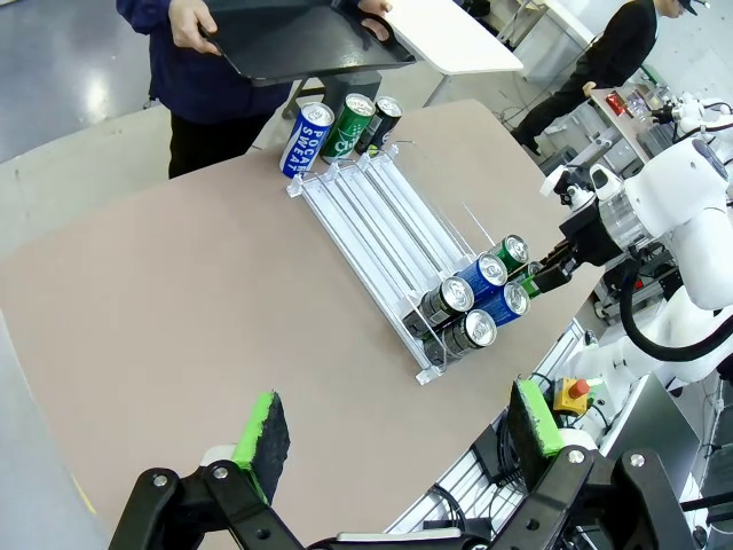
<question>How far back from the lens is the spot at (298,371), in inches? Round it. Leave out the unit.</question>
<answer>21</answer>
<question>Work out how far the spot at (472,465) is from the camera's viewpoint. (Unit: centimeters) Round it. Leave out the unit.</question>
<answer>75</answer>
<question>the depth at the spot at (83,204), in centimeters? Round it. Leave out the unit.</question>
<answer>135</answer>
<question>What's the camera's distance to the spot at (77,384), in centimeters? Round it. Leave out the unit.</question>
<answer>41</answer>
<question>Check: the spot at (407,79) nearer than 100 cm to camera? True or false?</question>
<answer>False</answer>
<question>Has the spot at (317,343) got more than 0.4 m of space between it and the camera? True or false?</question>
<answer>True</answer>
